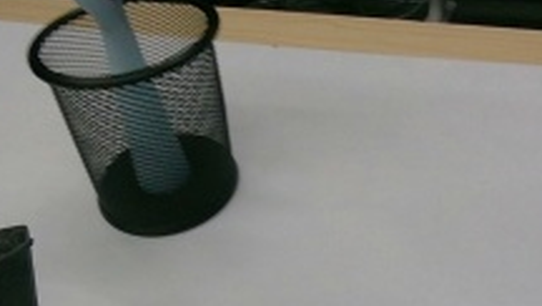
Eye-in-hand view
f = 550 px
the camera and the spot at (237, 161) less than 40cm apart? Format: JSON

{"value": true}

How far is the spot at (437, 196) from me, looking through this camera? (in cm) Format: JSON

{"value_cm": 29.0}

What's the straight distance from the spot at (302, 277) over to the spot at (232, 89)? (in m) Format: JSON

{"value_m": 0.177}

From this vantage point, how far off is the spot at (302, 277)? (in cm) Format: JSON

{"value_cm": 25.7}

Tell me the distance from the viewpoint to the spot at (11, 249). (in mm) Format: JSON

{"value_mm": 75}

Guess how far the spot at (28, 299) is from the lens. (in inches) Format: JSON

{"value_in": 3.0}

